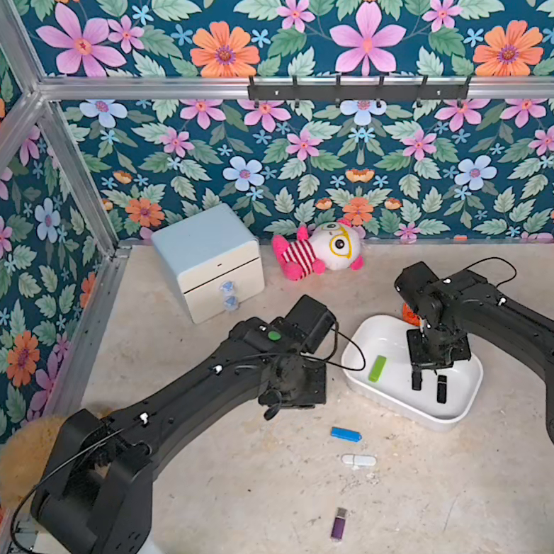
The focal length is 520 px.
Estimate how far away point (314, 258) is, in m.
1.123
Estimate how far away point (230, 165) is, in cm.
110.7
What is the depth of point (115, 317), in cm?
109.7
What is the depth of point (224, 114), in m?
1.017
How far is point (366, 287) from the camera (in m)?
1.161
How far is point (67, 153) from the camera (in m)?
1.052
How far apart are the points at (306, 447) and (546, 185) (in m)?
0.768
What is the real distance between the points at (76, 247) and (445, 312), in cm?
84.5
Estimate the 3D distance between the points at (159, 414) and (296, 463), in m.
0.461
